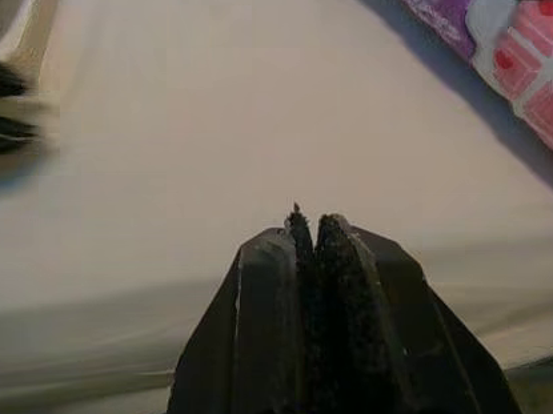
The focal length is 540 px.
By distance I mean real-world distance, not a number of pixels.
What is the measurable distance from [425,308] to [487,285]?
216 millimetres

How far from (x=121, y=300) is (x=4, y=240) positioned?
6.7cm

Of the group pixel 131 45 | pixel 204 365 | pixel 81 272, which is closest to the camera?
pixel 204 365

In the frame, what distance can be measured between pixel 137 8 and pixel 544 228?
10.21 inches

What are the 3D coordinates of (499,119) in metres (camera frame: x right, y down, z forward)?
(0.111, -0.044, 0.275)

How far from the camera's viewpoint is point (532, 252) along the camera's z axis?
26.1cm

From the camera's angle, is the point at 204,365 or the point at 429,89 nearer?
the point at 204,365

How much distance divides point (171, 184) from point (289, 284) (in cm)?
20.8

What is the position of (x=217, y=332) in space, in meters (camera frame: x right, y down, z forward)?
(-0.008, 0.016, 0.070)

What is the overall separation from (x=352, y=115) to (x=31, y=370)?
0.702 feet

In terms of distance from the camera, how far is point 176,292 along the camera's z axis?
25.9 centimetres

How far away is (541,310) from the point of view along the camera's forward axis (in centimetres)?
29.1

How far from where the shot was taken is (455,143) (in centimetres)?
27.3

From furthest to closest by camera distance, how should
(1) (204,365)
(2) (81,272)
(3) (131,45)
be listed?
(3) (131,45), (2) (81,272), (1) (204,365)

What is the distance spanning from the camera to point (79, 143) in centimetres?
28.5

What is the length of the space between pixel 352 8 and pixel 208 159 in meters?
0.13

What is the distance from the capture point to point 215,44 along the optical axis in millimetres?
311

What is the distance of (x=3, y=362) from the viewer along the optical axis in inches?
10.63

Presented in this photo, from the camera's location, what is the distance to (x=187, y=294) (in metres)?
0.26

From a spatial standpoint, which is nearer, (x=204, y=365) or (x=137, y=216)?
(x=204, y=365)

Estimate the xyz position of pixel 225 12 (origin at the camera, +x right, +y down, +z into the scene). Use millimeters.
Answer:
(-31, -118, 322)

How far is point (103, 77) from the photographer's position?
0.30 meters
